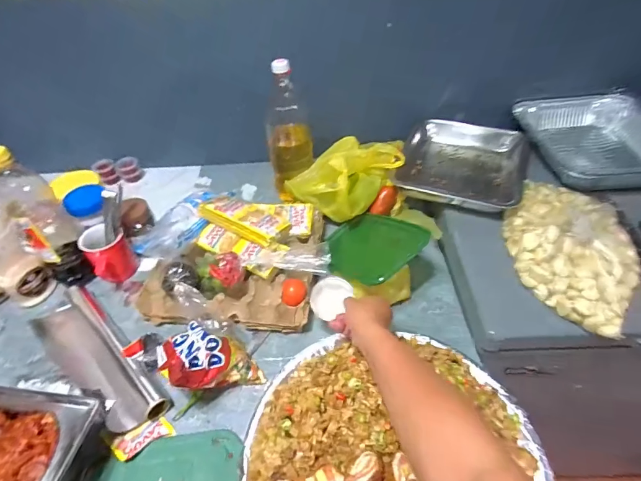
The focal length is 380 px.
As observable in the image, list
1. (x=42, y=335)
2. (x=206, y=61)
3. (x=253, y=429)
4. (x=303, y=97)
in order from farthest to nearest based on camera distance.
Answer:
(x=206, y=61)
(x=303, y=97)
(x=42, y=335)
(x=253, y=429)

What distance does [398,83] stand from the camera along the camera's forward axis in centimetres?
92.7

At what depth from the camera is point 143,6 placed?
1.084m

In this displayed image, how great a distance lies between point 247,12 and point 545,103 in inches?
35.05

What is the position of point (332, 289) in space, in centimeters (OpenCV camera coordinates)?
(1.9, 7.7, 60.3)

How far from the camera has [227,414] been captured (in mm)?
546

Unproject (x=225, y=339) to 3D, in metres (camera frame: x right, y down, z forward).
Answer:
(-0.137, 0.143, 0.551)

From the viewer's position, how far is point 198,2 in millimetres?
1139

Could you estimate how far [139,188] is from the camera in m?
0.986

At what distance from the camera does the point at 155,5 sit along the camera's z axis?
1098mm

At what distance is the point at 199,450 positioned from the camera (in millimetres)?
510

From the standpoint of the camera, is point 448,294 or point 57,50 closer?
point 448,294

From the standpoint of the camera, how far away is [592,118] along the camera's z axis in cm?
90.3

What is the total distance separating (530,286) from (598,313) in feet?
0.304

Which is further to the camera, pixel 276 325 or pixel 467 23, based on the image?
pixel 467 23

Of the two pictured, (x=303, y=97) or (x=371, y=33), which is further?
(x=303, y=97)

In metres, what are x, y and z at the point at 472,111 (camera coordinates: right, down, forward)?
(0.365, -0.310, 0.917)

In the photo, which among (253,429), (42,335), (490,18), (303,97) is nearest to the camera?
(253,429)

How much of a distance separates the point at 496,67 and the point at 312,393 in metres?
0.822

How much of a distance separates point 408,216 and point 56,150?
1163 millimetres

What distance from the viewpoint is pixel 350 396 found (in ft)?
1.611

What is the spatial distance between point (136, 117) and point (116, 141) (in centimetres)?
11.1

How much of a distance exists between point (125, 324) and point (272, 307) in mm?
264
